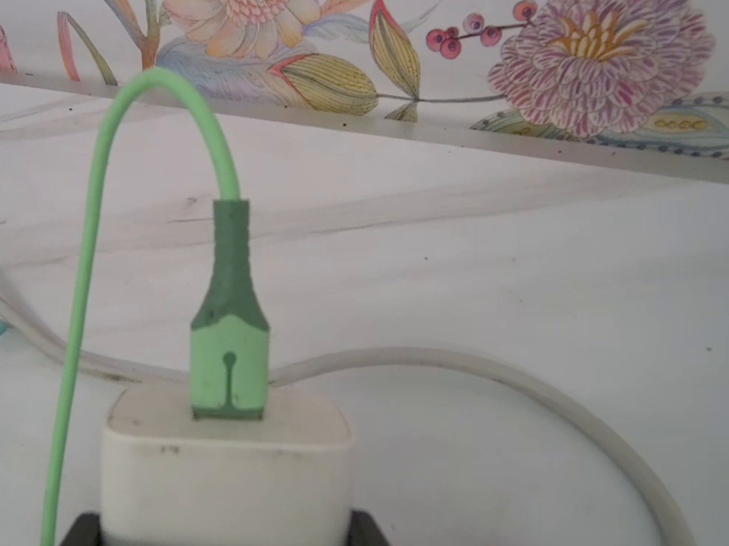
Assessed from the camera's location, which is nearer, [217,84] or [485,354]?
[485,354]

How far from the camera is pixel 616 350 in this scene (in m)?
0.23

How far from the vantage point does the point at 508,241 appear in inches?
10.23

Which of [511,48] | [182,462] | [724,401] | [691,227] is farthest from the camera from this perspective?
[511,48]

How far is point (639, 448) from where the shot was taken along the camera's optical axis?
0.676 feet

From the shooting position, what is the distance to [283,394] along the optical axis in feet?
0.30

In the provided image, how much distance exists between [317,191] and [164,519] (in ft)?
0.72

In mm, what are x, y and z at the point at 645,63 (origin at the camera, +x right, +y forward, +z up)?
(133, 297, 98)

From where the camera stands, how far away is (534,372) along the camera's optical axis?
0.22 meters

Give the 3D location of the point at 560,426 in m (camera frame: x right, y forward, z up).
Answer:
(0.066, 0.208, -0.052)

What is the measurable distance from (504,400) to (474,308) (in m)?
0.04

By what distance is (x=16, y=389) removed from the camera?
190 millimetres

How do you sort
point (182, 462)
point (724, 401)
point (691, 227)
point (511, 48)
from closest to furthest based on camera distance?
point (182, 462)
point (724, 401)
point (691, 227)
point (511, 48)

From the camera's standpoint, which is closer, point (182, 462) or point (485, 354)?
point (182, 462)

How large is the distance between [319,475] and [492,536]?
0.414 ft

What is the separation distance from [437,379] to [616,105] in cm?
19.0

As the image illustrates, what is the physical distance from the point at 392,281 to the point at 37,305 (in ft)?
0.58

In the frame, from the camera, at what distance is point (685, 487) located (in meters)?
0.20

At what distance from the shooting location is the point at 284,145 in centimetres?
29.8

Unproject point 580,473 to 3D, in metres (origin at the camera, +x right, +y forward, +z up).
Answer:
(0.069, 0.198, -0.064)

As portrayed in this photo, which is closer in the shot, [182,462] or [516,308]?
[182,462]

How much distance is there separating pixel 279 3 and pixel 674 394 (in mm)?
263

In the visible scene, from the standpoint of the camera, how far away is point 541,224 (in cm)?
26.8
